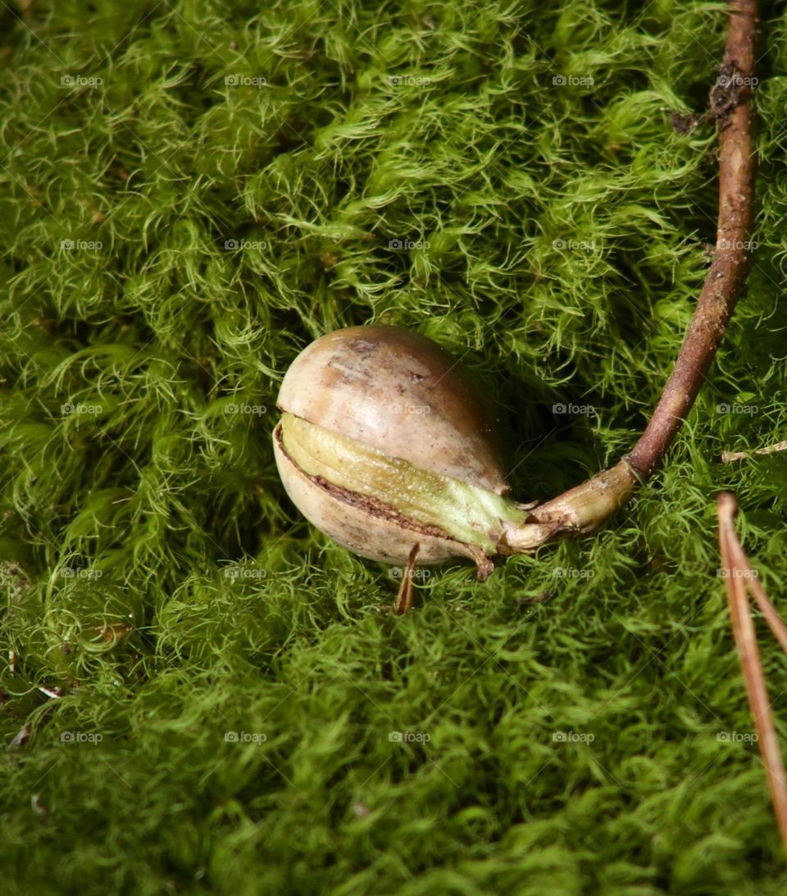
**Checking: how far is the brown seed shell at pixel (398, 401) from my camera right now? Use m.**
0.11 meters

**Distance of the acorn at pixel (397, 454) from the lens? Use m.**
0.11 meters

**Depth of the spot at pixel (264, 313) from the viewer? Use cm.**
13 centimeters

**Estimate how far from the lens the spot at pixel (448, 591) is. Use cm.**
12 centimeters

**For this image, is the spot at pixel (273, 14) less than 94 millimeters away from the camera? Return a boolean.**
False

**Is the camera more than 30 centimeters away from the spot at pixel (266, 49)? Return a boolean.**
False

